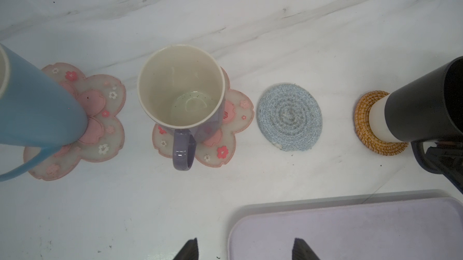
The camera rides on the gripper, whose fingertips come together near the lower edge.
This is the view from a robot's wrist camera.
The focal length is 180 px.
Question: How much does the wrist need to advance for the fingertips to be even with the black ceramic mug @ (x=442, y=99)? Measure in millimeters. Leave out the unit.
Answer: 126

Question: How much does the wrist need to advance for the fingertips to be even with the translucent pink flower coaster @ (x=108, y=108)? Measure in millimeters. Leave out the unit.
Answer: 187

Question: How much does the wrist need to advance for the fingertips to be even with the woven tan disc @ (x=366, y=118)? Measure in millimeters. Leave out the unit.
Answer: 222

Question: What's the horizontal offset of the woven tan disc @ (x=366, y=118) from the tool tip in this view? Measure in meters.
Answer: 0.202 right

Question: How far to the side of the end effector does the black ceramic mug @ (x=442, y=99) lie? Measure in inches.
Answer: 8.2 right

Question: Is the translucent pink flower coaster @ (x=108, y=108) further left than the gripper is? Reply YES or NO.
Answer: YES

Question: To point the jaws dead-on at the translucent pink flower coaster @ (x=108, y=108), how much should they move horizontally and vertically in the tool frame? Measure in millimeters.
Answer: 198 left, 27 up

